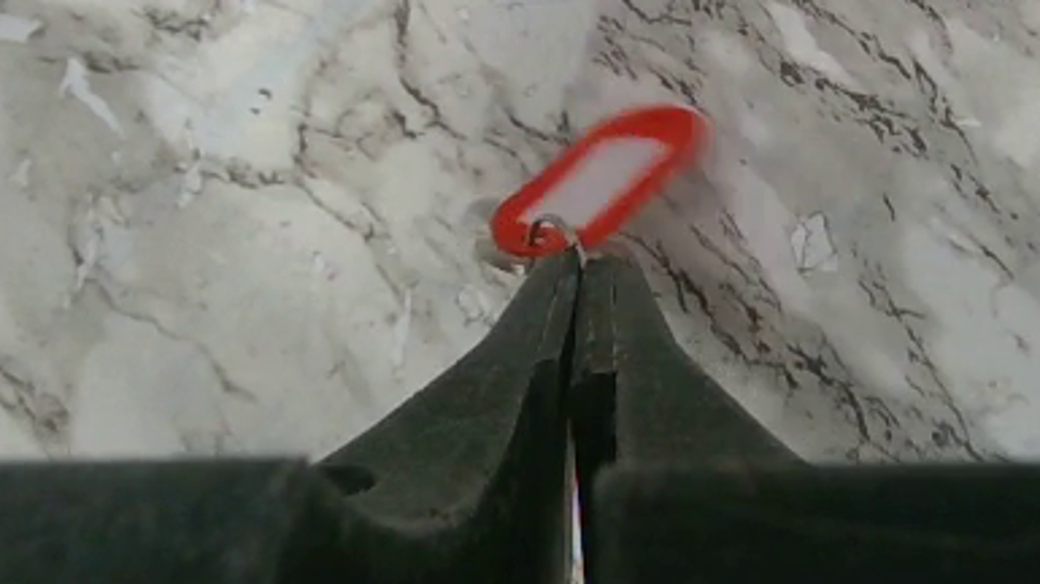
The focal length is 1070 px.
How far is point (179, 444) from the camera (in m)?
0.236
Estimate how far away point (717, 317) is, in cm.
20.3
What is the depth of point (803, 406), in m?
0.202
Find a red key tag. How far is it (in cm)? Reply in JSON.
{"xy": [614, 171], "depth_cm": 19.4}
